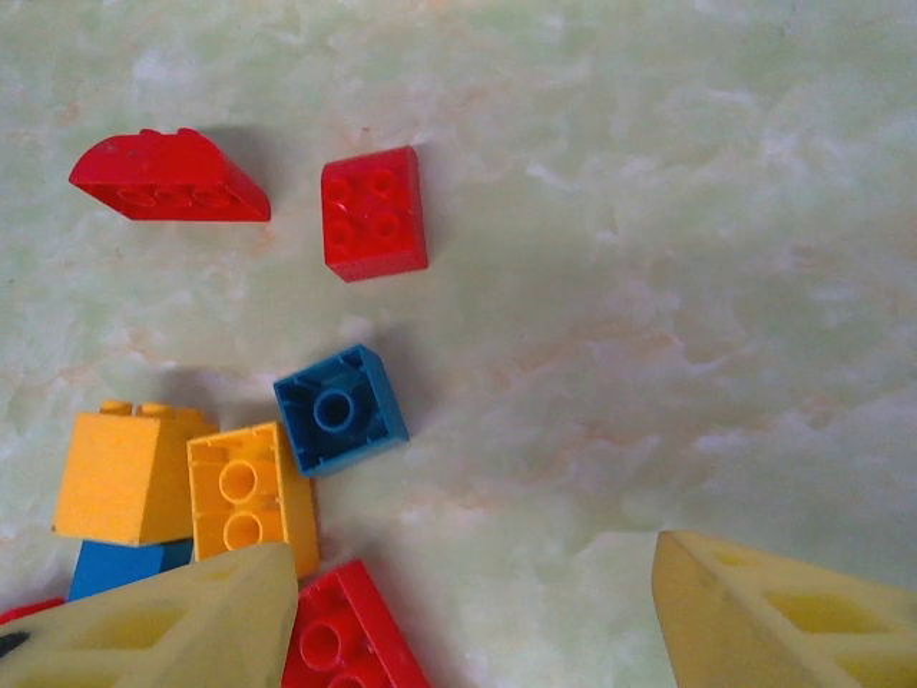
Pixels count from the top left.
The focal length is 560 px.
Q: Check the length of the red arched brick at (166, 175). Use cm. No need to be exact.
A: approximately 6 centimeters
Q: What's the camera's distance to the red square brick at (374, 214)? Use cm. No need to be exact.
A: approximately 19 centimeters
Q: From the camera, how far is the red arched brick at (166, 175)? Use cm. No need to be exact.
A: approximately 19 centimeters
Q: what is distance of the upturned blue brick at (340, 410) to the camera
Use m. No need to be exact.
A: approximately 0.18 meters
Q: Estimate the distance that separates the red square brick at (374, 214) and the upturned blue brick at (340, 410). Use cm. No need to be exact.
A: approximately 7 centimeters
